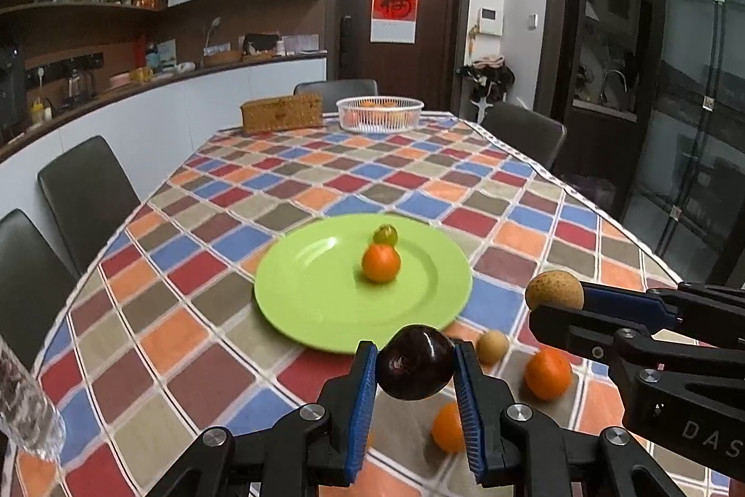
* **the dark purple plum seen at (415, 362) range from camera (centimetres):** 10.5
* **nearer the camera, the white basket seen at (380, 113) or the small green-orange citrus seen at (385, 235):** small green-orange citrus
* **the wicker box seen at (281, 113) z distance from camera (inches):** 33.7
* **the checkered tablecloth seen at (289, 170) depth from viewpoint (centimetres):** 60.5
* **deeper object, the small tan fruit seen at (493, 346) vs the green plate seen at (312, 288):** green plate
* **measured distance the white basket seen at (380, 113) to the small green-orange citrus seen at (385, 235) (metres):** 0.570
